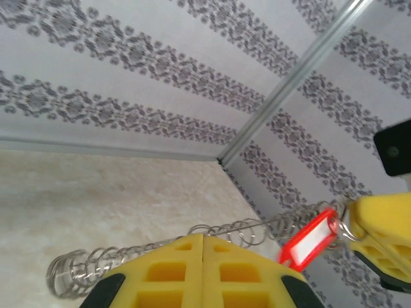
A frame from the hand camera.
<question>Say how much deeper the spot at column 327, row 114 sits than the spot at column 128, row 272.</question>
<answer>by 609 millimetres</answer>
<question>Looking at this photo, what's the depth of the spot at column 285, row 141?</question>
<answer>747 millimetres.</answer>
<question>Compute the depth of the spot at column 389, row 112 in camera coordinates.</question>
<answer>Looks like 586 millimetres.</answer>
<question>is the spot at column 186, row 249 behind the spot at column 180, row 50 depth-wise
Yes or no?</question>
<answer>no</answer>
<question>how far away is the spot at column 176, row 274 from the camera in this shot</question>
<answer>Its depth is about 73 millimetres.</answer>
